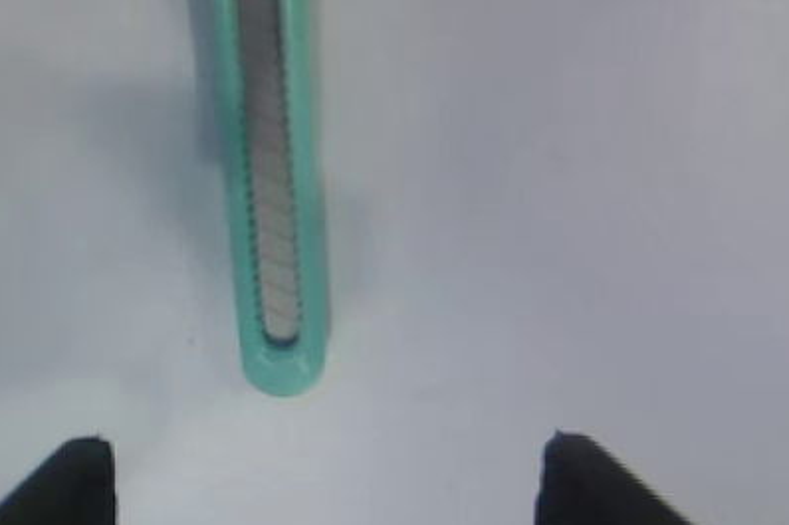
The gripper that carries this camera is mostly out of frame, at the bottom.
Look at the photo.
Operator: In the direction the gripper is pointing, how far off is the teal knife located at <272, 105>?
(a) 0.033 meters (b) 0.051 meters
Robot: (b)
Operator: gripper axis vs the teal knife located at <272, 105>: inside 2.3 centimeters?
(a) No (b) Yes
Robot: (a)
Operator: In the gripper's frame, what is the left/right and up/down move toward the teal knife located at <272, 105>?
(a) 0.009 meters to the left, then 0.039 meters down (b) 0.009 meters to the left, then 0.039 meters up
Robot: (b)
